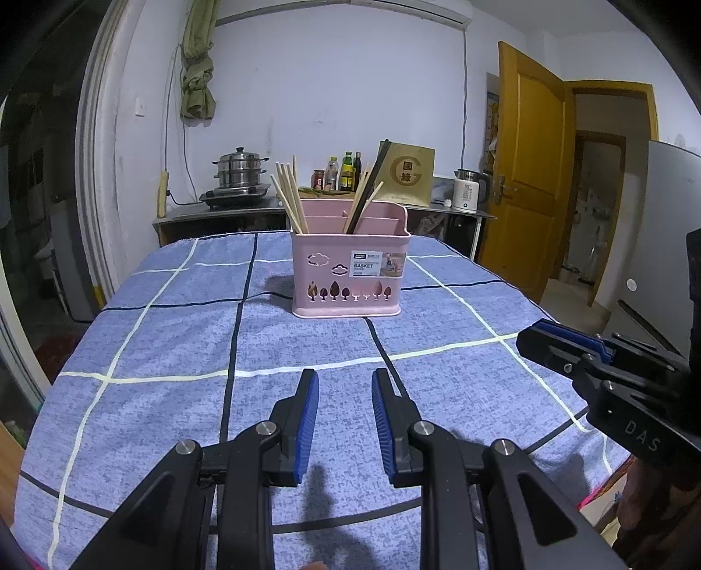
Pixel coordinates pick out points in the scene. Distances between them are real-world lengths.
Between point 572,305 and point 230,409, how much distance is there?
10.142ft

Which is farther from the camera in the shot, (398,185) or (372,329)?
(398,185)

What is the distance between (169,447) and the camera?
16.0 cm

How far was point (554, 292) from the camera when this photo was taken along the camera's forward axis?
230.6 cm

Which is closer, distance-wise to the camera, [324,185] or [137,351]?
[137,351]

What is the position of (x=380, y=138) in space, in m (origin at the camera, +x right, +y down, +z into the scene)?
(0.208, -1.068, 1.460)

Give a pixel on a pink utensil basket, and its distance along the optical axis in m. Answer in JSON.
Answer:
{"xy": [350, 280], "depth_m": 0.334}

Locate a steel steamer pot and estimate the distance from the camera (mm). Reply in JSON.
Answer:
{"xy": [238, 169], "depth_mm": 1168}

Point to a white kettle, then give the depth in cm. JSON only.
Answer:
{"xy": [469, 190], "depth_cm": 124.3}

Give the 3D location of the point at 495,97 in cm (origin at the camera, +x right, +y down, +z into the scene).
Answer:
(109.6, -155.3, 131.1)

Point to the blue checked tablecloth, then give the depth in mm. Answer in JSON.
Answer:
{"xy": [175, 333], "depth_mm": 288}

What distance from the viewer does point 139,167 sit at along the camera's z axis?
32.37 inches

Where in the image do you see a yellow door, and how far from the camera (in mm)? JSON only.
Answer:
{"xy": [525, 166], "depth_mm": 1261}

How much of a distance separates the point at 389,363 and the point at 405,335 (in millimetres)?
57

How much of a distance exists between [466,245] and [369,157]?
2.697 feet

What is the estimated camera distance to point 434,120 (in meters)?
1.414

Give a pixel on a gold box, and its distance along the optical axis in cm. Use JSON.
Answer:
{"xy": [405, 173], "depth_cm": 118.0}

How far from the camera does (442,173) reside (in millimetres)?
1609

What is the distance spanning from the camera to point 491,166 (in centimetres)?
154.9

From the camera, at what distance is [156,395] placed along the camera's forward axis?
7.96 inches

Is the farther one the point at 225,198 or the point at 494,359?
the point at 225,198

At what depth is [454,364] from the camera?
278mm

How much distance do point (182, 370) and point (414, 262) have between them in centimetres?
47.3
